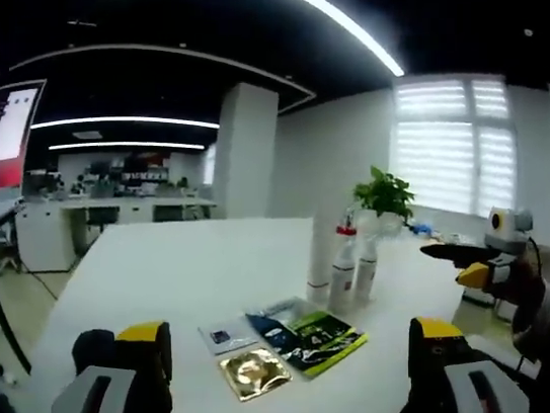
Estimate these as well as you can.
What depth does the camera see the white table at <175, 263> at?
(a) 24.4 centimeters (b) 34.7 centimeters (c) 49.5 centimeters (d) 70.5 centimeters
c
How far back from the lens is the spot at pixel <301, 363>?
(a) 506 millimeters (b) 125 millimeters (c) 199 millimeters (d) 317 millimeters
c
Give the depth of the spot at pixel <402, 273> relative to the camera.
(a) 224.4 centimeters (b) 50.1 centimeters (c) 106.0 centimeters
b
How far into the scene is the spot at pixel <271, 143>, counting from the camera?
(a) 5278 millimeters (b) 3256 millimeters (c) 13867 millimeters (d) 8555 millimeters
b
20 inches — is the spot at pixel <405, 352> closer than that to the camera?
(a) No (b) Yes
b
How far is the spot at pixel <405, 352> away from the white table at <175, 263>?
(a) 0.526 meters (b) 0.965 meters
a
